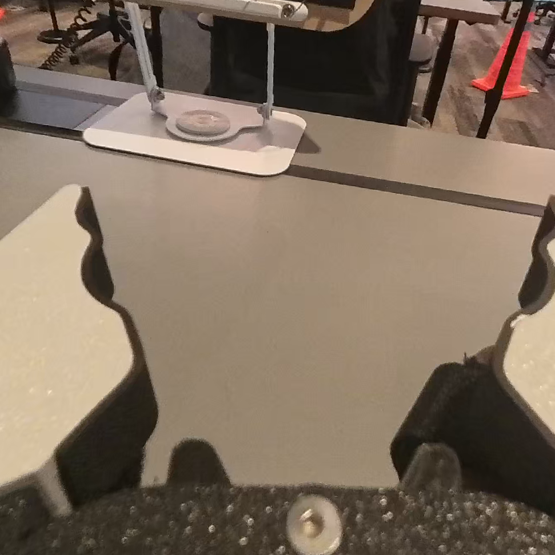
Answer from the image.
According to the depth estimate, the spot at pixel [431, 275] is 14.6 inches from the camera.
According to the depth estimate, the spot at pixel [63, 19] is 132.4 inches from the camera.
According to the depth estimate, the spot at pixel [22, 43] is 114.8 inches from the camera.
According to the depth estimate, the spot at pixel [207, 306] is 13.1 inches from the camera.
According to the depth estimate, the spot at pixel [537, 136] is 93.8 inches from the camera.
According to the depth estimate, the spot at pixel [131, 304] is 13.1 inches from the camera.
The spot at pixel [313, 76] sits 42.5 inches from the camera.
